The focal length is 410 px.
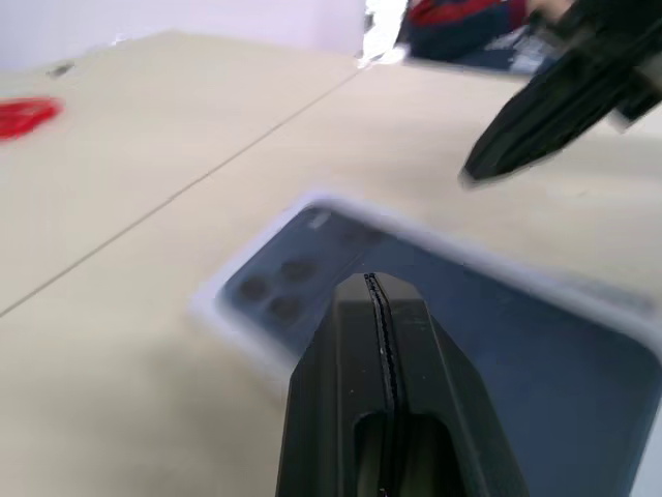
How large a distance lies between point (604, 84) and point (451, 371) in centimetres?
15.5

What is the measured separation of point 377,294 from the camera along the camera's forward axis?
0.08 meters

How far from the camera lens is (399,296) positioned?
0.08 m

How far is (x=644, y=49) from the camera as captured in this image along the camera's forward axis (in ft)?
0.49

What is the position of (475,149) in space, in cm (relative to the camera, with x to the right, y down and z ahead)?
(6.8, -4.8, 19.3)

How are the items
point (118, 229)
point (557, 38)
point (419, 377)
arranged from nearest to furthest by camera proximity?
point (419, 377)
point (557, 38)
point (118, 229)

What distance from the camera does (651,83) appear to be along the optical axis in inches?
6.06

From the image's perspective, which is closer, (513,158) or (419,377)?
(419,377)

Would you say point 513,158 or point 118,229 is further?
point 118,229

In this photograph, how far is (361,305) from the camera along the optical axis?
75 mm

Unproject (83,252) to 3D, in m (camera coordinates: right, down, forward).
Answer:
(-0.158, 0.001, 0.258)

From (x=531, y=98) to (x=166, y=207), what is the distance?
0.793ft

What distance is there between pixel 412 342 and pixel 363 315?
10 millimetres

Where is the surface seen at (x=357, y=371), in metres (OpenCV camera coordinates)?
(0.004, 0.018, 0.062)

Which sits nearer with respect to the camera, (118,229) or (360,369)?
(360,369)

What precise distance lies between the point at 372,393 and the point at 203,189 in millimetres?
282

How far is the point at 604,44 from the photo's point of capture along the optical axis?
0.15 meters

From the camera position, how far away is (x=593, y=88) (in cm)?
16.1

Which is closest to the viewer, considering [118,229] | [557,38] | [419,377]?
[419,377]

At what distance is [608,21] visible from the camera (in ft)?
0.51

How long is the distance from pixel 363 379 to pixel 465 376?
0.054 feet

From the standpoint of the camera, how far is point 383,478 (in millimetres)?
61

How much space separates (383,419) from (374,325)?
0.02m
